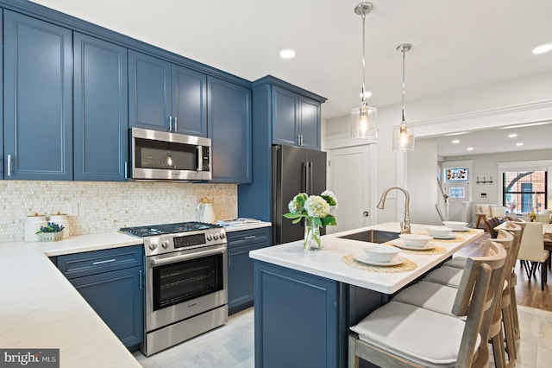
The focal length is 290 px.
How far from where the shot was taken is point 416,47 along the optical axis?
101 inches

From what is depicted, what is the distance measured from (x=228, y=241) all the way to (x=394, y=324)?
5.99ft

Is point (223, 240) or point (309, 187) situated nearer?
point (223, 240)

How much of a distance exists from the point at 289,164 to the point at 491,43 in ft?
6.99

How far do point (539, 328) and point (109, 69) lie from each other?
4.39m

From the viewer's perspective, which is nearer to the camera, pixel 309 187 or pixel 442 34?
pixel 442 34

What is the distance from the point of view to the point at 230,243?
113 inches

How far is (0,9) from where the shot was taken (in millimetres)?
1929

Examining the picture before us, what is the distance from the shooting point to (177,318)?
2.39 meters

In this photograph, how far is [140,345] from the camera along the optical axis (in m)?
2.31

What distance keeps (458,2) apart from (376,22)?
520 mm

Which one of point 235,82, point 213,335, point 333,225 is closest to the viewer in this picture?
point 333,225

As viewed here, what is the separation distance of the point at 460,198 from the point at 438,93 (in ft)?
26.1

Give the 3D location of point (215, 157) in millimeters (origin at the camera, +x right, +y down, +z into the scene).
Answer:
(-658, -285, 3125)

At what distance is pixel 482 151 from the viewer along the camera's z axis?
9148 millimetres

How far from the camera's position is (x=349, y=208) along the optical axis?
4719 millimetres

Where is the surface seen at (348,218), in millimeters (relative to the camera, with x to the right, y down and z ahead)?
(1193, 558, 4727)

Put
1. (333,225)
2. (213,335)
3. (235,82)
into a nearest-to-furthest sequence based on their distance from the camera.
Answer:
1. (333,225)
2. (213,335)
3. (235,82)

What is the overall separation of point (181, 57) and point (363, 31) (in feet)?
5.50

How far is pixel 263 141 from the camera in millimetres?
3342

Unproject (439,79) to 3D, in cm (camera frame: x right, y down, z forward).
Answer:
(186, -118, 328)

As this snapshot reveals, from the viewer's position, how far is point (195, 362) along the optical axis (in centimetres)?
215

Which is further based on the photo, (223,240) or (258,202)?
(258,202)
